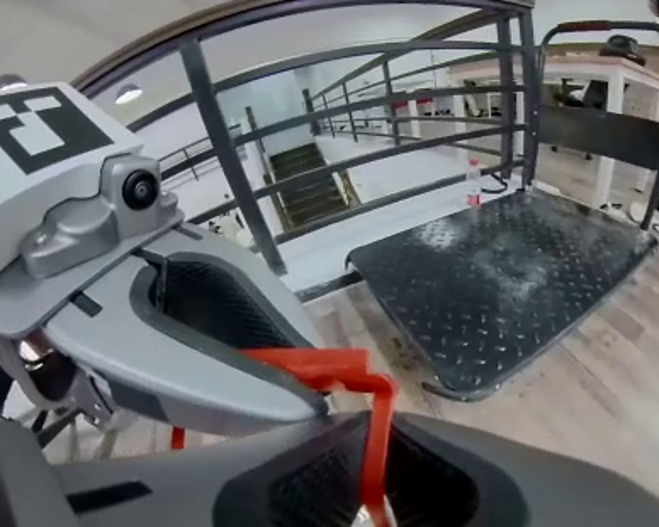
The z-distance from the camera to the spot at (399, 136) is 2317 mm.
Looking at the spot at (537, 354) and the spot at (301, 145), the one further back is the spot at (301, 145).
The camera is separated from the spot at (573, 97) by 1469 mm.
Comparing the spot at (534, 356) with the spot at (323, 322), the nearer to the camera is the spot at (534, 356).
